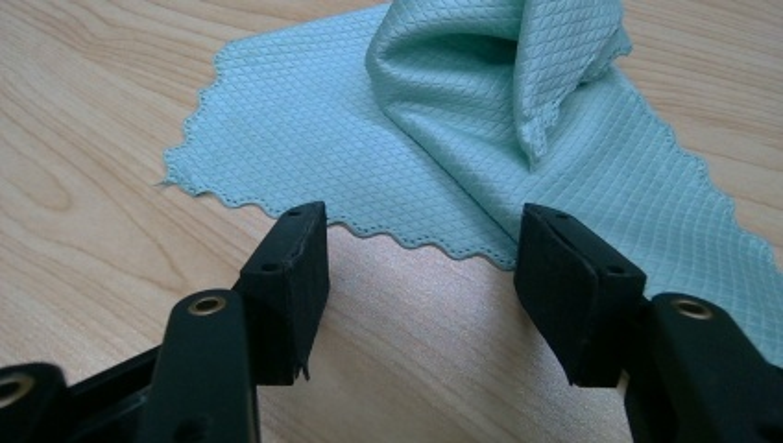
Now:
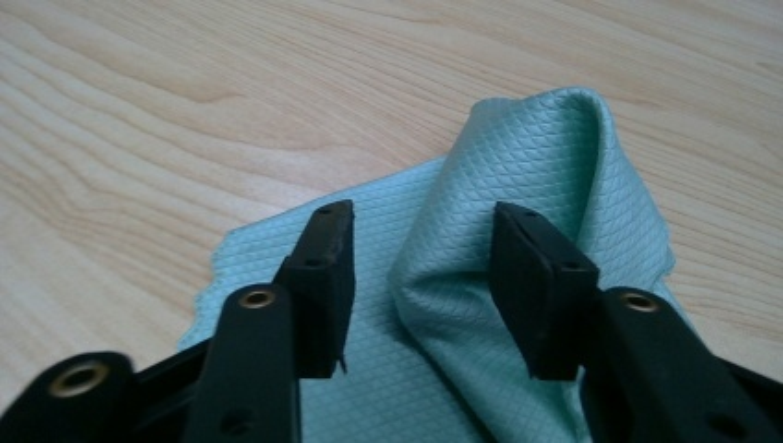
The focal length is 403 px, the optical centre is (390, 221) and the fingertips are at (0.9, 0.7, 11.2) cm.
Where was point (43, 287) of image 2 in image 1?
[70, 90]
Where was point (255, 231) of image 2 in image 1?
[254, 41]
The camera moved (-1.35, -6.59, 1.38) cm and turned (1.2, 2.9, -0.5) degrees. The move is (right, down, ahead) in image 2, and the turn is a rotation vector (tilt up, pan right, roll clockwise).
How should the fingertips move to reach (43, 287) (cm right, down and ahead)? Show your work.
In image 1: (70, 90)
Lens distortion: small
With the camera's turn undone = (70, 90) rotated by (-1.2, -2.9, 0.5) degrees = (39, 91)
Shift in y = 91 − 287 = -196 px
Pixels from centre = 91 − 221 = -130 px
Depth = (focal length × move down − pixels from centre × move ahead) / shift = (403 × (-6.59) − (-130) × 1.38) / (-196) = (-2655.77 − (-179.4)) / (-196) = -2476.37 / (-196) = 12.6 cm
Right of the camera ≈ -11.0 cm
Down from the camera ≈ 2.1 cm
Offset = (right, down, depth) − fingertips = (-11.0, 2.1, 12.6) − (0.9, 0.7, 11.2) = (-11.9, 1.4, 1.4) cm
Would the fingertips close on that exact spot? no
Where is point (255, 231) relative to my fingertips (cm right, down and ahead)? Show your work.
In image 1: (254, 41)
Lens distortion: small
With the camera's turn undone = (254, 41) rotated by (-1.2, -2.9, 0.5) degrees = (234, 47)
Shift in y = 47 − 231 = -184 px
Pixels from centre = 47 − 221 = -174 px
Depth = (focal length × move down − pixels from centre × move ahead) / shift = (403 × (-6.59) − (-174) × 1.38) / (-184) = (-2655.77 − (-240.12)) / (-184) = -2415.65 / (-184) = 13.1 cm
Right of the camera = (x − centre x) × depth / focal length = (255 − 390) × 13.1 / 403 = -4.4 cm
Down from the camera = (y − centre y) × depth / focal length = (231 − 221) × 13.1 / 403 = 0.3 cm
Offset = (right, down, depth) − fingertips = (-4.4, 0.3, 13.1) − (0.9, 0.7, 11.2) = (-5.3, -0.4, 1.9) cm
Would the fingertips close on that exact spot? no
